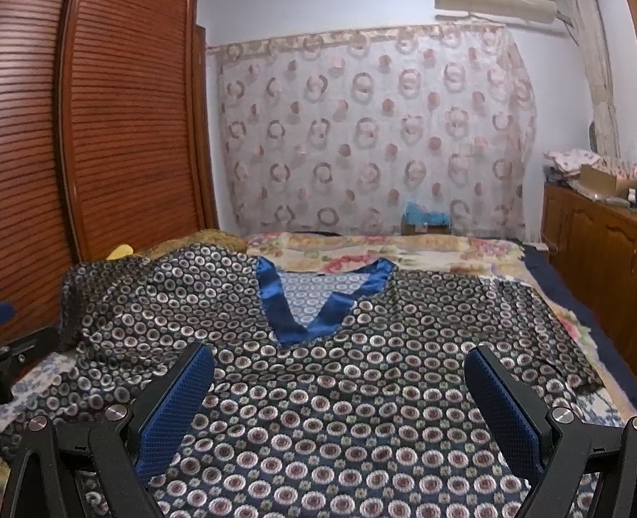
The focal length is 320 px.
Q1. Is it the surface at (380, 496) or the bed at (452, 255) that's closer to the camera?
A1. The surface at (380, 496) is closest.

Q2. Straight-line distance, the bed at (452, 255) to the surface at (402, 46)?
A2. approx 1450 mm

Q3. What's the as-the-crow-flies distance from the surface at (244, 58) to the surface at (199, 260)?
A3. About 2109 mm, straight-line.

